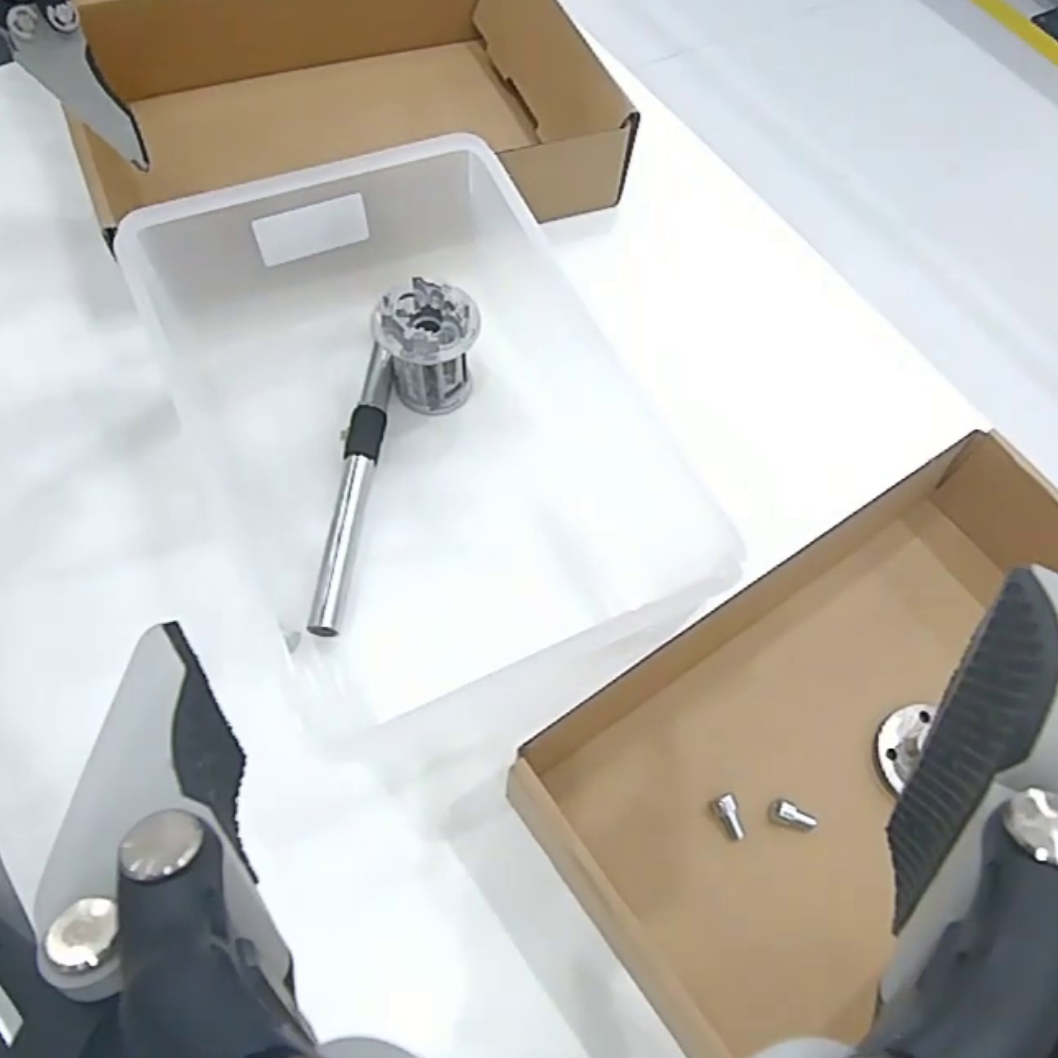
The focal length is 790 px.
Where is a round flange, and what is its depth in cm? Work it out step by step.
Pixel: (899, 729)
Edges: (885, 789), (911, 704)
Size in the image = √((911 − 885)² + (789 − 704)²) = 89 px
Real size ≈ 4.5 cm
Depth = focal length × real size / size in the image = 790 × 4.5 / 89 = 39.9 cm
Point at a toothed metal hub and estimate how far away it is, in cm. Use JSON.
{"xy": [428, 338], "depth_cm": 41.7}
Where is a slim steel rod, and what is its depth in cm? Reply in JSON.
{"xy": [348, 515], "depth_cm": 41.6}
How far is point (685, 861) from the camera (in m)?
0.363
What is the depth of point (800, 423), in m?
0.493
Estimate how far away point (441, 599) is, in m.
0.411
